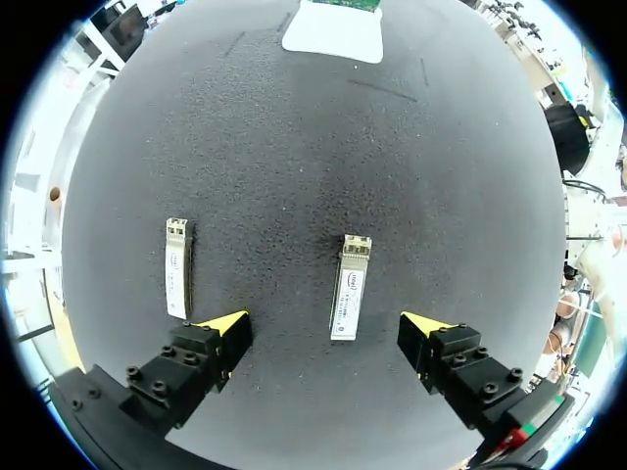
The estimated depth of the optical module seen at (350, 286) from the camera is 10.3 centimetres.
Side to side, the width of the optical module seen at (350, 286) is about 1.4 centimetres.
